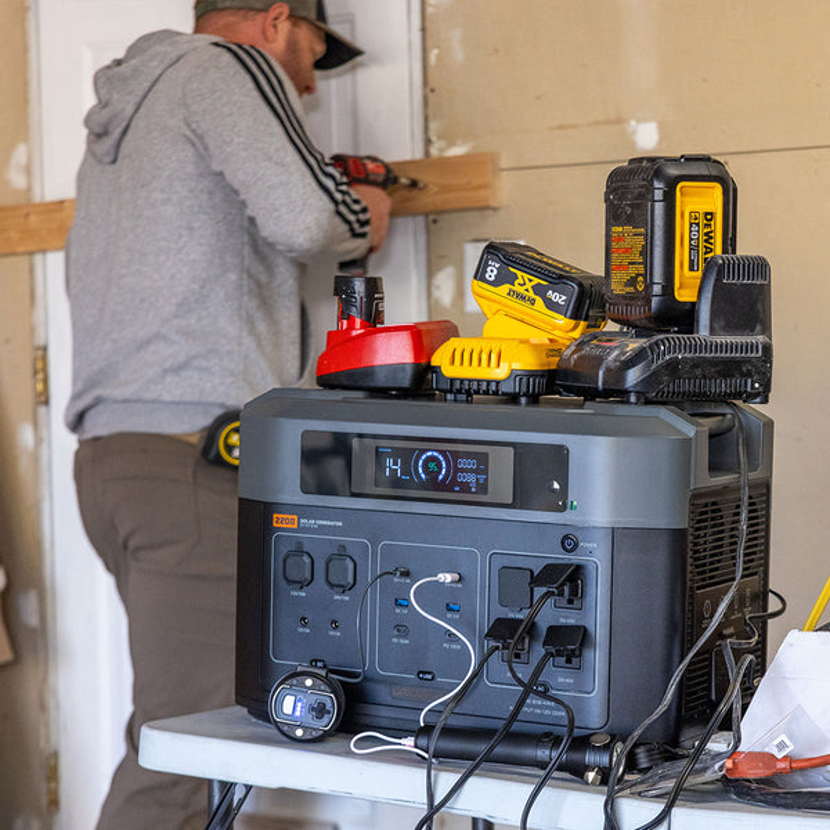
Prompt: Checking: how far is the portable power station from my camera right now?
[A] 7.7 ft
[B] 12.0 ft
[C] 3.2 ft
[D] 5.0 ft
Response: D

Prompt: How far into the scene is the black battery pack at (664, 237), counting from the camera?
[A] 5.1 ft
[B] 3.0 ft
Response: A

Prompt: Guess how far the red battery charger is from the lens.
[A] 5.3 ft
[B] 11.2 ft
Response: A

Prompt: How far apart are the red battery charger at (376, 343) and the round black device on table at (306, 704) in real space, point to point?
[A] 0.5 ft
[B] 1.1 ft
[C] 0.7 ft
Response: B

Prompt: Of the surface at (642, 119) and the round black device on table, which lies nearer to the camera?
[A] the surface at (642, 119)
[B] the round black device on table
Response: B

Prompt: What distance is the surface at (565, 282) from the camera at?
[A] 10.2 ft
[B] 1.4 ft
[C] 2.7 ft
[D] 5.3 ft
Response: D

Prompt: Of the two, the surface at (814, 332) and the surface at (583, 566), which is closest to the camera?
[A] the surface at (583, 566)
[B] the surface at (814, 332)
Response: A

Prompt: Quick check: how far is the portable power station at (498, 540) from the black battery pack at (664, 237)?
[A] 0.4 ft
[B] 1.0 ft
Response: B

